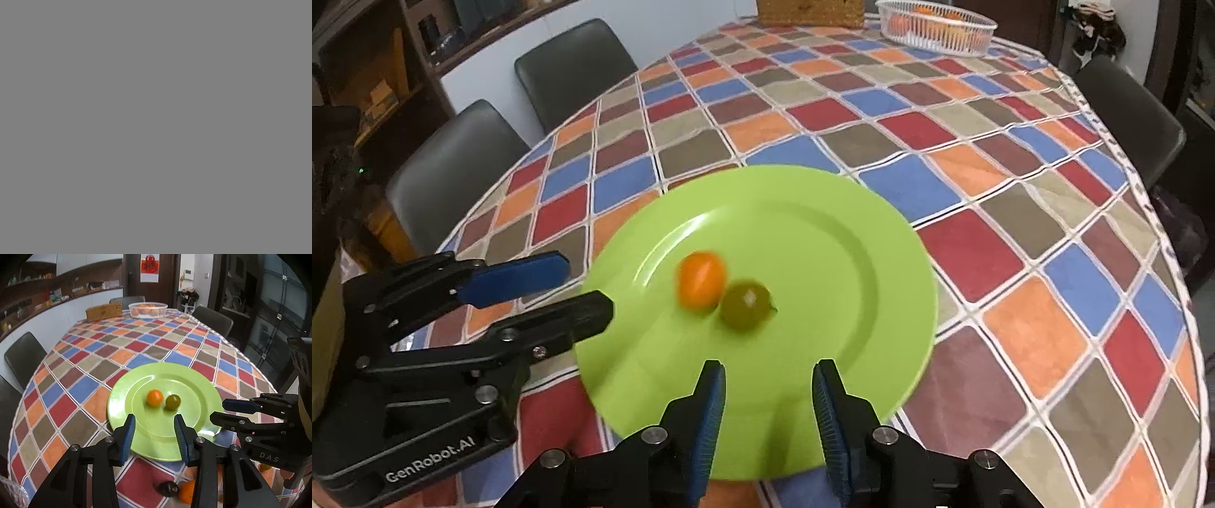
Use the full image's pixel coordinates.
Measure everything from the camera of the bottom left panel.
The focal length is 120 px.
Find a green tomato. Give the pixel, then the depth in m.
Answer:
(173, 401), 0.210 m

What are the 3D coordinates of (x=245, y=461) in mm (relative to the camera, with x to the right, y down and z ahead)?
(58, 48, 49)

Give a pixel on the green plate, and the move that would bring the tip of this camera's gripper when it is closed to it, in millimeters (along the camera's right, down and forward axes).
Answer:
[203,390], offset (104, -26, 113)

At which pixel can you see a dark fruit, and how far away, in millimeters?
(169, 488), 112 millimeters

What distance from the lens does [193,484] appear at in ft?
0.360

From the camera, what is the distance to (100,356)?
0.346 m

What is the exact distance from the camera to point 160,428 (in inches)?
7.65

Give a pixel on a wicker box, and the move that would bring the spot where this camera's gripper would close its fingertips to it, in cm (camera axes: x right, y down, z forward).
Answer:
[103,310], offset (-34.2, -54.1, 50.3)

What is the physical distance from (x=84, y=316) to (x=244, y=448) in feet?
6.715

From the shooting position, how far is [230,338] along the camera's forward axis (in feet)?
6.291

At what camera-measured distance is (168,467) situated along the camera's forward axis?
0.152m

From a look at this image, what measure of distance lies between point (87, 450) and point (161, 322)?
0.669 metres

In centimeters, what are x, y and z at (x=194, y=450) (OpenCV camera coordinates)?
(2.7, 4.4, 7.2)

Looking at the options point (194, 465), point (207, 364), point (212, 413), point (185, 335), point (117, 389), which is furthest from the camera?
point (185, 335)

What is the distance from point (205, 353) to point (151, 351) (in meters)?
0.191

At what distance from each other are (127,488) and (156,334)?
50.7 centimetres

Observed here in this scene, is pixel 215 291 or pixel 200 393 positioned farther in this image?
pixel 215 291

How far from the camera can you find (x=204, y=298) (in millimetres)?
1423

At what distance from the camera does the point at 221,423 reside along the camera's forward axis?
125 millimetres

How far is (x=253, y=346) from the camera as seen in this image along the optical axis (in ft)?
3.203

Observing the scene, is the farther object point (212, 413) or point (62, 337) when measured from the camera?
point (62, 337)
